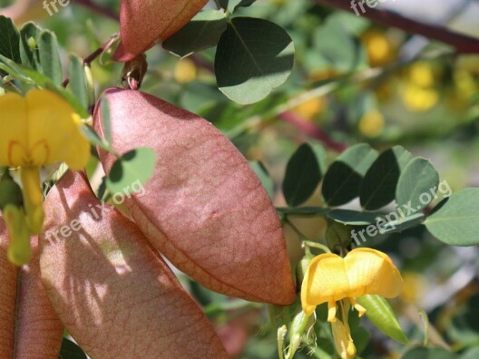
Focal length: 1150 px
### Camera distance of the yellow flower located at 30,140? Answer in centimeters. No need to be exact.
Approximately 23 centimeters

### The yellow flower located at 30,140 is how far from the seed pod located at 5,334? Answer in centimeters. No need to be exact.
Approximately 4 centimeters

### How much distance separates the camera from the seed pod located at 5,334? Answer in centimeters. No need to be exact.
Approximately 24 centimeters

